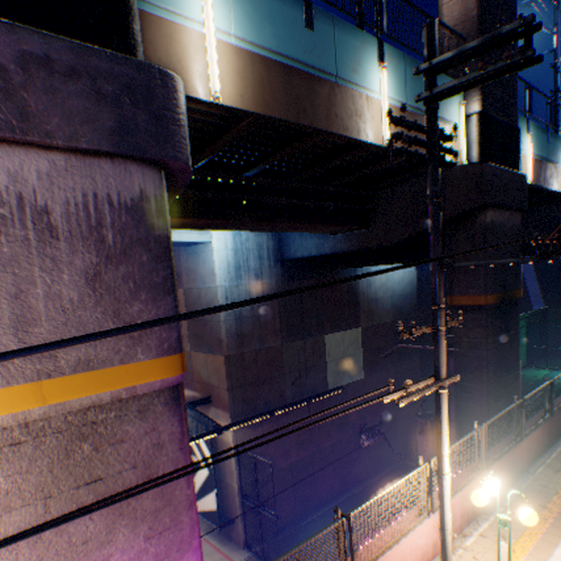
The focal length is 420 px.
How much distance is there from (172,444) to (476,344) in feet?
36.7

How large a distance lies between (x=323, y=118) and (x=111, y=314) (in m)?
6.54

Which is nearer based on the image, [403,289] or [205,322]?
[205,322]

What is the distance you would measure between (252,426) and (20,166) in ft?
51.7

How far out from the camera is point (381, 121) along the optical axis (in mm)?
11162

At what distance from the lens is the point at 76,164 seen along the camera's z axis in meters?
5.79

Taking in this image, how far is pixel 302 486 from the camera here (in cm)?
2053

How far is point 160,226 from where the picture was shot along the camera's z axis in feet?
21.3

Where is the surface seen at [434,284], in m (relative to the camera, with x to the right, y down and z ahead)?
(2.68, 0.09, 7.17)

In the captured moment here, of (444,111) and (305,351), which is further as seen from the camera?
(305,351)

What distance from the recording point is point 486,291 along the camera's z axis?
13.5m

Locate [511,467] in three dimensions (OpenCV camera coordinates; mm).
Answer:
(6429, 5186, 10723)

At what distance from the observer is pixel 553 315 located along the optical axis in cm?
5086

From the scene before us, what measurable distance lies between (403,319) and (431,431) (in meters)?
14.1

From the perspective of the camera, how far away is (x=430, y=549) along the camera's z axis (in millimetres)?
7977

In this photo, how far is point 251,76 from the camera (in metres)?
8.62

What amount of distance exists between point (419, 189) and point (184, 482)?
12.0m

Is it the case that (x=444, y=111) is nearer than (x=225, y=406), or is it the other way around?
(x=444, y=111)

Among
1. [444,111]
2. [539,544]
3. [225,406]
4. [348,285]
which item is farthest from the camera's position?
[348,285]

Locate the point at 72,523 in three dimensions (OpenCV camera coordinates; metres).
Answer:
(-2.75, 3.25, 5.43)

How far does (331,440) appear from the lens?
2202 cm

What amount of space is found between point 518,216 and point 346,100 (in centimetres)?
873

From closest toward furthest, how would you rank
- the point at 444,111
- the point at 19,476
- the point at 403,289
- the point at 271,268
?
1. the point at 19,476
2. the point at 444,111
3. the point at 271,268
4. the point at 403,289
